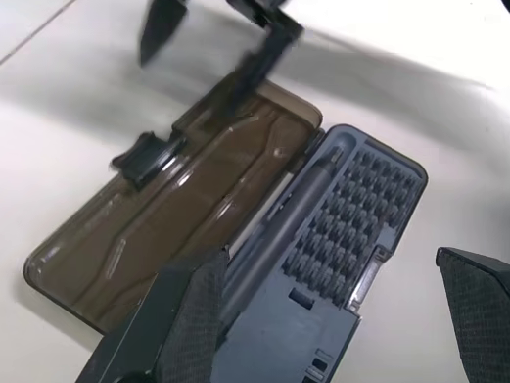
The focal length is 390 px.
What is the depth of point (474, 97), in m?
0.355
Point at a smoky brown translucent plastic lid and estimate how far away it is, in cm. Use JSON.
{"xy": [98, 263], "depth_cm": 21.3}
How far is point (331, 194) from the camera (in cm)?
25.8
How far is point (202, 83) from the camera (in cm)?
29.9
